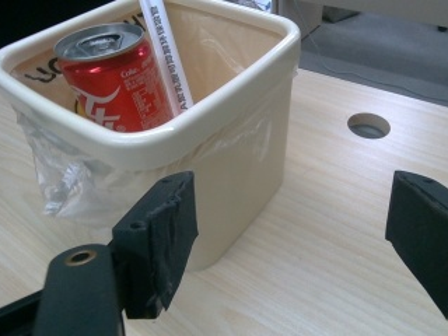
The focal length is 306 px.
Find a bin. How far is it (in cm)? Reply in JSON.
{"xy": [248, 168], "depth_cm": 21.6}
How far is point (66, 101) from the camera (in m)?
0.233
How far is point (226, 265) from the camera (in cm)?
24.8
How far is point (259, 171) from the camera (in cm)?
23.8
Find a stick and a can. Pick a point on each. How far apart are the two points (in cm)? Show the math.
Stick: at (167, 56), depth ≈ 24.7 cm
Can: at (118, 84), depth ≈ 18.5 cm
Difference across the image ≈ 4.1 cm
Depth difference = 24.7 - 18.5 = 6.2 cm
Total distance = sqrt(difference across the image^2 + depth difference^2) = sqrt(4.1^2 + 6.2^2) = 7.4 cm
